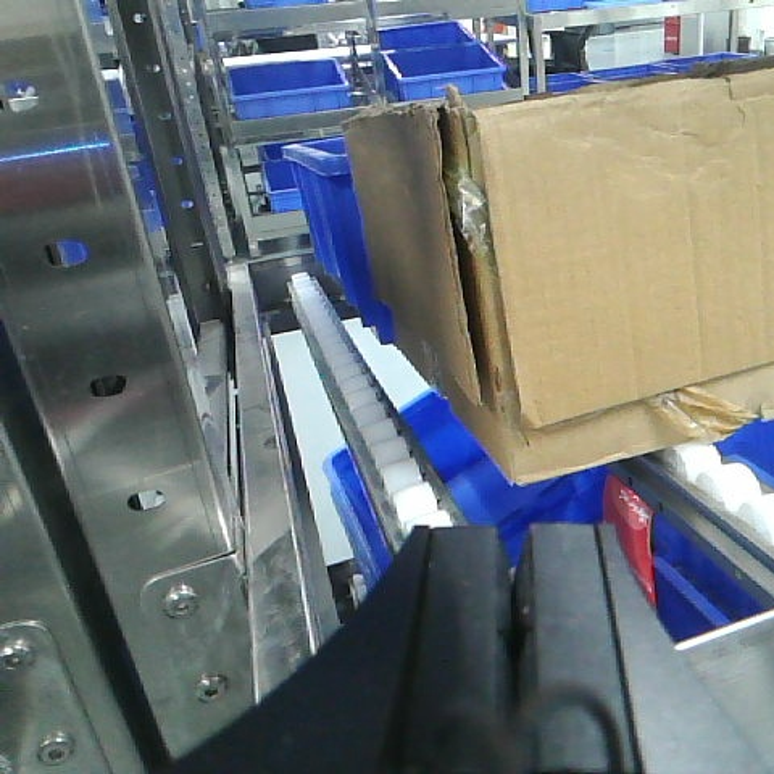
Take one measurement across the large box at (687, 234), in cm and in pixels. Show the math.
Physical size ~ 18.9 cm
Endpoints: (668, 76), (713, 438)
Size in the image = sqrt((713 - 668)**2 + (438 - 76)**2) = 365 px
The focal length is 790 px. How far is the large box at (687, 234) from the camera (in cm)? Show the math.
Distance from the camera = focal length * physical size / size in the image = 790 * 18.9 / 365 = 40.9 cm
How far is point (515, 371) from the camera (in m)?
0.385
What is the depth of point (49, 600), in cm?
29.3
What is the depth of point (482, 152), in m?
0.353
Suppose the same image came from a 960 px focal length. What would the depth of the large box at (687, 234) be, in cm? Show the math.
Distance from the camera = focal length * physical size / size in the image = 960 * 18.9 / 365 = 49.7 cm
